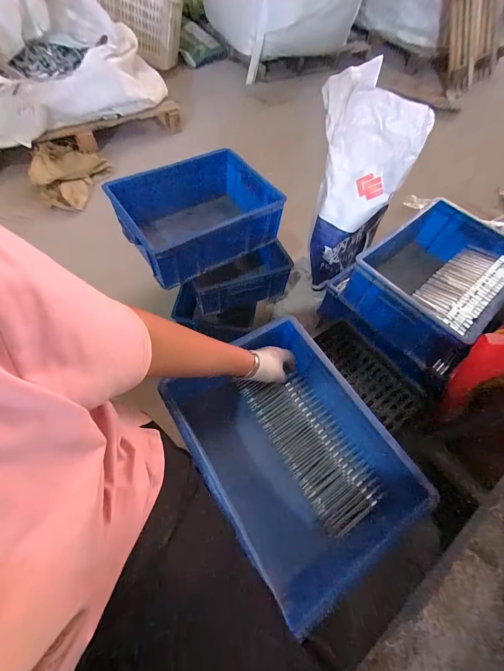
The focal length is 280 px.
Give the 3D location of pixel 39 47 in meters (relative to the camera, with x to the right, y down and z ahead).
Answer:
(-1.298, -1.760, 1.720)

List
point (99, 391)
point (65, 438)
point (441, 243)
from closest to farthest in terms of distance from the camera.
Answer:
point (65, 438) → point (99, 391) → point (441, 243)

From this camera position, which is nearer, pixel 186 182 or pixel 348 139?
pixel 348 139

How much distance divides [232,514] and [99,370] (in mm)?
304

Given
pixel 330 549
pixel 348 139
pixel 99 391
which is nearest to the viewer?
pixel 99 391

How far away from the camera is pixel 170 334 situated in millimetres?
400

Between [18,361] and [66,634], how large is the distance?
254 mm

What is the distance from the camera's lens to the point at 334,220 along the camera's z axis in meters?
0.769

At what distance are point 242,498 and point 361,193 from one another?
0.738m

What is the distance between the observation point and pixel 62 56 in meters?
1.810

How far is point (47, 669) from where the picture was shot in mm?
231

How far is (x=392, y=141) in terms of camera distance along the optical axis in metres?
0.601

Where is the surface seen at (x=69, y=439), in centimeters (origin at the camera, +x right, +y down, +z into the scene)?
(-13.2, 7.5, 20.3)

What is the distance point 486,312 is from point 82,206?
5.388ft

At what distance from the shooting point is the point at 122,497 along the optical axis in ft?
1.008

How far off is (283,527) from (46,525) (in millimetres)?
423

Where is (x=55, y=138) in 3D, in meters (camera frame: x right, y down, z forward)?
(-1.067, -1.067, 1.527)

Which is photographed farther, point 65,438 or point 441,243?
point 441,243

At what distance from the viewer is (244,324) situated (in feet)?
3.300

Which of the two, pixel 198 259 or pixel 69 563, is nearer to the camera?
pixel 69 563

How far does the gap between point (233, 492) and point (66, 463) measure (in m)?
0.413

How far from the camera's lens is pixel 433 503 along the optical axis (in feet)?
1.545

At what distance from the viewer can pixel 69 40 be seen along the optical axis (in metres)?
1.802
